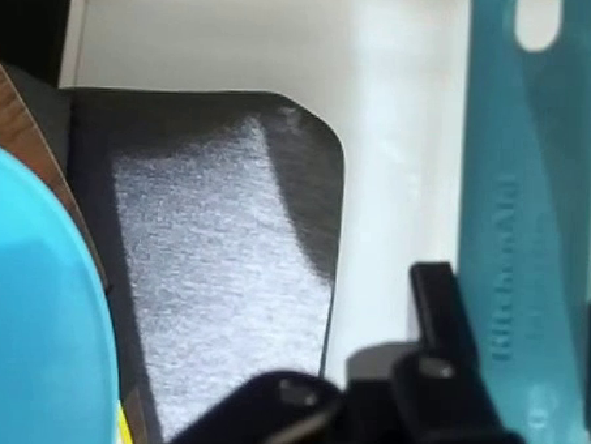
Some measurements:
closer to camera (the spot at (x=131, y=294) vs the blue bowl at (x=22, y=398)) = blue bowl at (x=22, y=398)
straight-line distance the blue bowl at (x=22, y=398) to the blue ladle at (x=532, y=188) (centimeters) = 17.8
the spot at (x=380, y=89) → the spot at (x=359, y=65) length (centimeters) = 5.5
